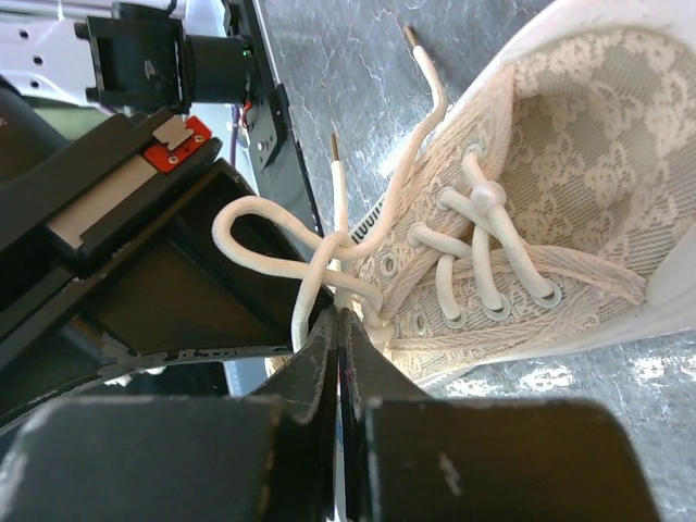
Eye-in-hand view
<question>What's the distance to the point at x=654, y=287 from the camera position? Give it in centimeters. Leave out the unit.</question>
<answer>9.5</answer>
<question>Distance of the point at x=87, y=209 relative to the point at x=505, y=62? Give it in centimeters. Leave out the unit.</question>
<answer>11.9</answer>
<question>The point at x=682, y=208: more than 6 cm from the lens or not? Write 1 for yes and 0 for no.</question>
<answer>1</answer>
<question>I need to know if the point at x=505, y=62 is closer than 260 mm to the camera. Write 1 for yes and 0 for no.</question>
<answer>1</answer>
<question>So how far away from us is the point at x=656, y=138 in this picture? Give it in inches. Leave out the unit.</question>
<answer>3.6</answer>
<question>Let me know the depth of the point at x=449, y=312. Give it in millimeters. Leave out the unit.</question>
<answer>138</answer>
